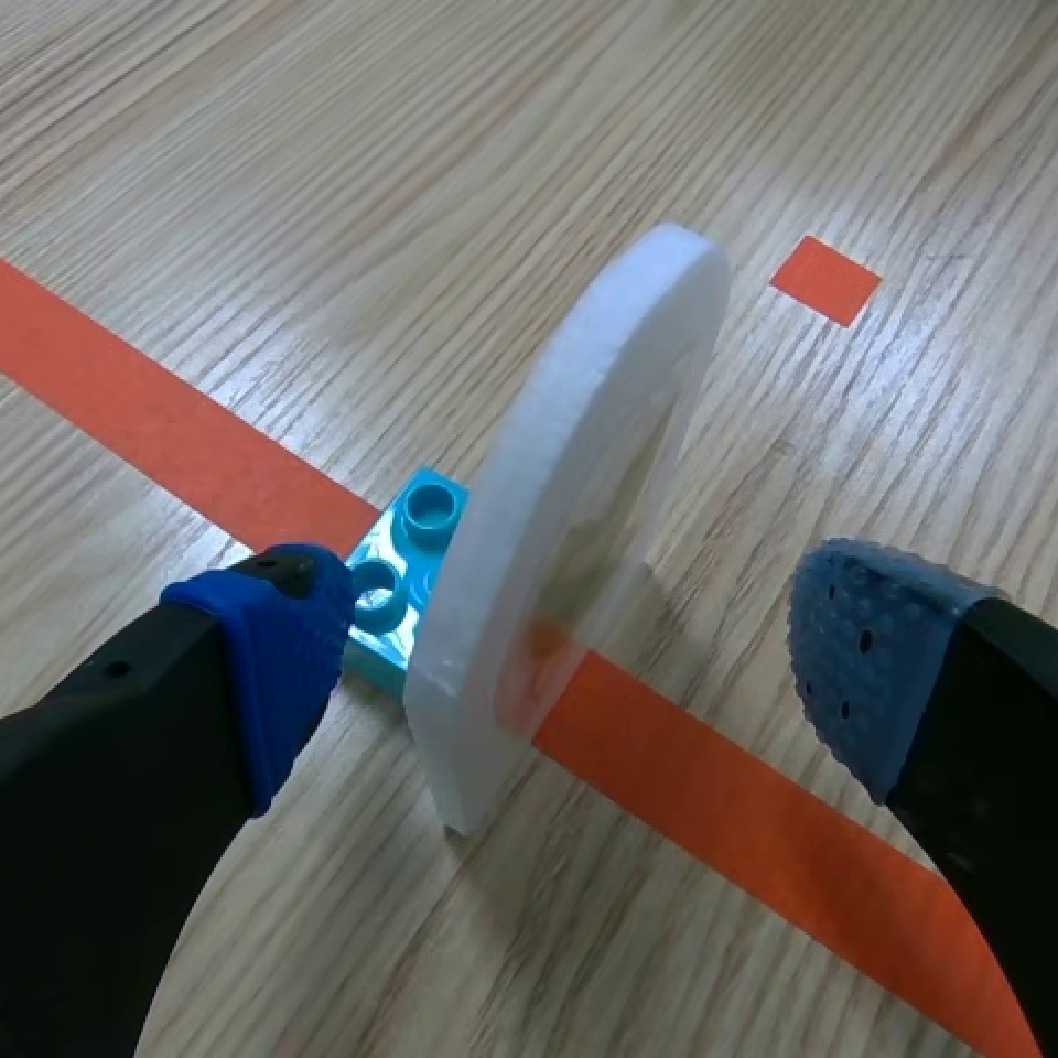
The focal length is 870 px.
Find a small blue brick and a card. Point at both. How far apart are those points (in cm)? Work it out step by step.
Small blue brick: at (411, 578), depth ~ 13.5 cm
Card: at (563, 532), depth ~ 8.6 cm
Offset in the image plane ~ 2.1 cm
Depth offset = 13.5 - 8.6 = 4.9 cm
Distance = sqrt(offset in the image plane**2 + depth offset**2) = sqrt(2.1**2 + 4.9**2) = 5.3 cm
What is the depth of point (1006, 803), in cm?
9.1
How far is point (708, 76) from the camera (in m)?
0.225
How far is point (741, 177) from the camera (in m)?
0.209
